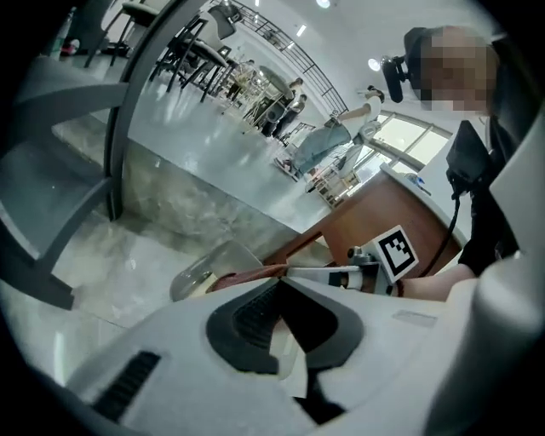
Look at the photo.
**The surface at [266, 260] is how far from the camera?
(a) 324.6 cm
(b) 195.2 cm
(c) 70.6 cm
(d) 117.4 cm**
c

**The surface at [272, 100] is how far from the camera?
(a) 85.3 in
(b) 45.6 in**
a

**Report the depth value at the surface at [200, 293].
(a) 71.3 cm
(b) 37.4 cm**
b

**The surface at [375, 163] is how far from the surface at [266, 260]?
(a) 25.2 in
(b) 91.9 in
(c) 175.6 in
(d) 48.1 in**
c

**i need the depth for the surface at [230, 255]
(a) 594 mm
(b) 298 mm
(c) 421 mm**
c

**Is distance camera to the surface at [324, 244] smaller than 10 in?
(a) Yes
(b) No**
b

